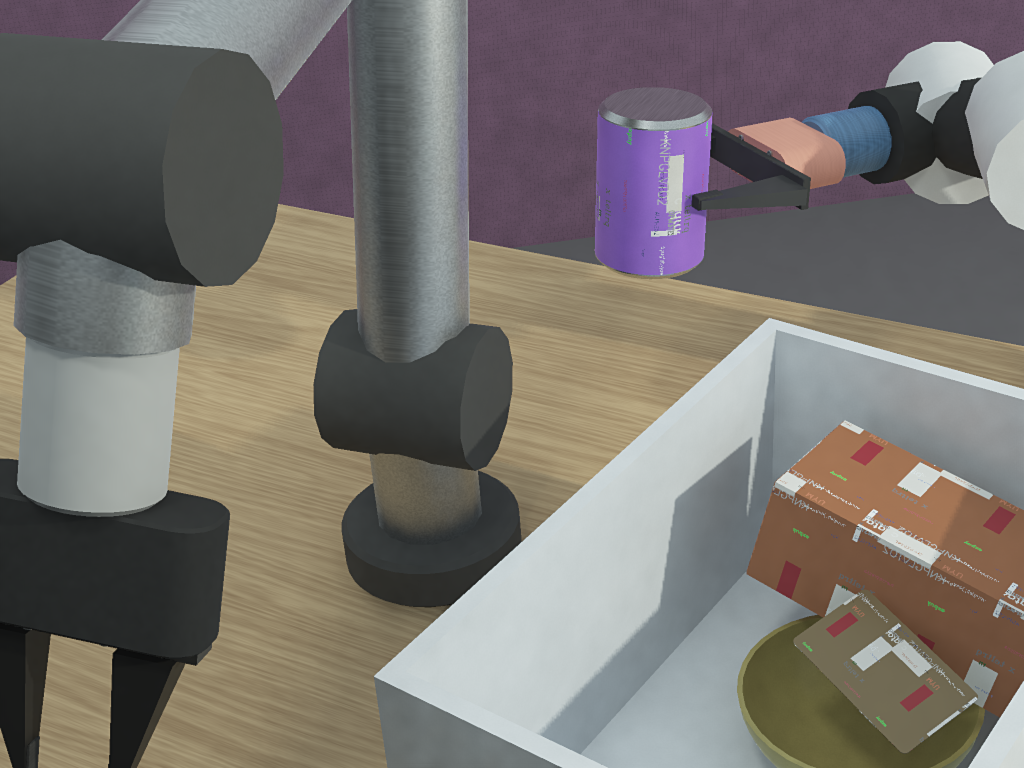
| the card near <885, 671> vs the can near <651, 181> closest | the card |
| closer one (pixel <51, 174>, pixel <199, 293>) | pixel <51, 174> |
| measured depth of pixel <682, 272> | 1.054 m |
| spatial distance the can near <651, 181> to the card near <885, 671> | 0.349 m |
| pixel <13, 260> distance from lens | 0.631 m |
| pixel <986, 366> z distance from camera | 1.236 m |
| lens-to-pixel <550, 129> distance | 3.276 m |
| pixel <665, 260> distance from viewpoint | 1.044 m |
